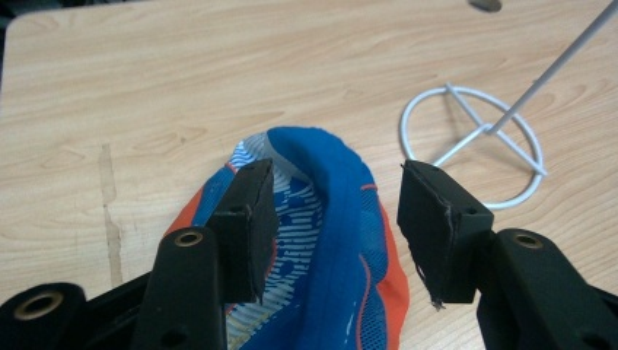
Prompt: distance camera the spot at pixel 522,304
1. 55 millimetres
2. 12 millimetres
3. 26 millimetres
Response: 1

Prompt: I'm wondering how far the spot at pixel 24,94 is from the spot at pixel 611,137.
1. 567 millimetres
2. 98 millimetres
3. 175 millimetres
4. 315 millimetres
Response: 1

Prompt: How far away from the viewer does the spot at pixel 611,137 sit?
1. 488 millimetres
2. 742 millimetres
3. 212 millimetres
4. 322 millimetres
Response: 4

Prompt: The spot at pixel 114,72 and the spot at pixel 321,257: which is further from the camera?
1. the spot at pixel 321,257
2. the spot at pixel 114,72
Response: 2

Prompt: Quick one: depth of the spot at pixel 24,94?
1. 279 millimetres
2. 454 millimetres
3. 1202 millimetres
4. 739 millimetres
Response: 1

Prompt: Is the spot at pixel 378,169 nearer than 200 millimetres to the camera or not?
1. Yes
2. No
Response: 2

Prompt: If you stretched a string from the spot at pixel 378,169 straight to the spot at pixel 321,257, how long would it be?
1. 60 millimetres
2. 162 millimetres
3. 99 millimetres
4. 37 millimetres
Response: 2

